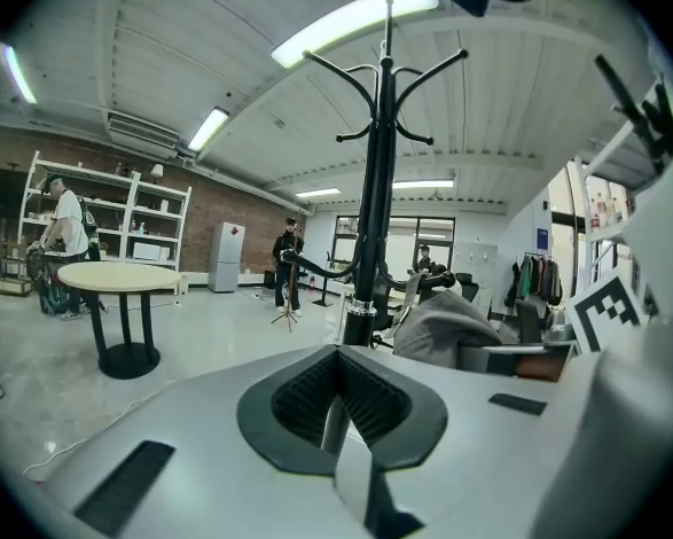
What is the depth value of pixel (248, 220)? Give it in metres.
4.10 metres.
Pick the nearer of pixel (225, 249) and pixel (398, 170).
Pixel (398, 170).
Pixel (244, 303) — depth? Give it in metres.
3.03 metres.
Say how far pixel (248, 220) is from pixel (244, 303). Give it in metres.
2.26 metres.
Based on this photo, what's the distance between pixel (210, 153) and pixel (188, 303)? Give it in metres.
2.94 metres.
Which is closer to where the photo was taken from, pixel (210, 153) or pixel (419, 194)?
Pixel (210, 153).
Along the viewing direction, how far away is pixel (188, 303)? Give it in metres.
2.34 metres.
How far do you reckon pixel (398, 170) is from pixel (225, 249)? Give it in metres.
3.79 metres.
